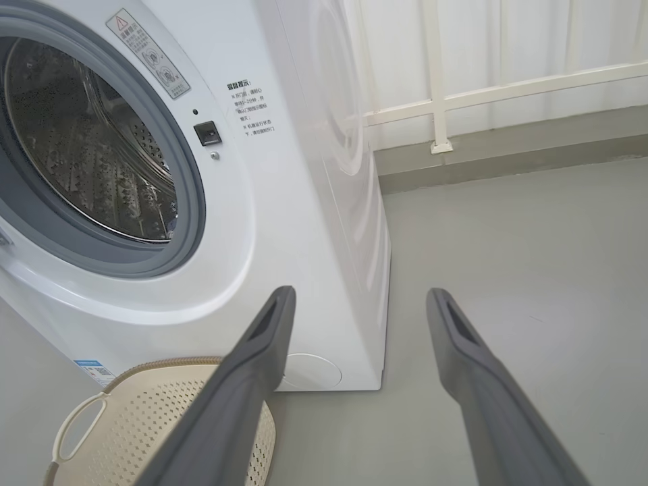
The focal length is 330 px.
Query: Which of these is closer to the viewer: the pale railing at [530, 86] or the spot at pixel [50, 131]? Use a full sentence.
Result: When the pale railing at [530, 86] and the spot at pixel [50, 131] are compared by distance to the camera, the closer is the spot at pixel [50, 131].
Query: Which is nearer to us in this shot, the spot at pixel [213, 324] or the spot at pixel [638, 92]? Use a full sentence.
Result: From the camera's viewpoint, the closer of the spot at pixel [213, 324] and the spot at pixel [638, 92] is the spot at pixel [213, 324].
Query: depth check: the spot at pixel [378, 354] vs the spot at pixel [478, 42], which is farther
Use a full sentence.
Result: In this photo, of the spot at pixel [378, 354] and the spot at pixel [478, 42], the more distant one is the spot at pixel [478, 42].
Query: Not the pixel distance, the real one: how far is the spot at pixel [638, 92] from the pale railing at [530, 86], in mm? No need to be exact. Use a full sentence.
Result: From the spot at pixel [638, 92] to the pale railing at [530, 86] it is 403 millimeters.
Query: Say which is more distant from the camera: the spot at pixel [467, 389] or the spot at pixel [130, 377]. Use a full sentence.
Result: Ranking the spot at pixel [467, 389] and the spot at pixel [130, 377] by depth, the farther comes out as the spot at pixel [130, 377].
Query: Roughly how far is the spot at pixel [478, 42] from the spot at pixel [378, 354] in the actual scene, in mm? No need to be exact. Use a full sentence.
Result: The actual distance between the spot at pixel [478, 42] and the spot at pixel [378, 354] is close to 977 millimeters.
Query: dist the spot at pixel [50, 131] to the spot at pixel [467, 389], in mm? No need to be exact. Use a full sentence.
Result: The spot at pixel [50, 131] and the spot at pixel [467, 389] sit about 646 millimeters from each other.
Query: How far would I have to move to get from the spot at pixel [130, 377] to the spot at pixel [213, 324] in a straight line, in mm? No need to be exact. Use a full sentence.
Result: The direct distance between the spot at pixel [130, 377] and the spot at pixel [213, 324] works out to 206 millimeters.
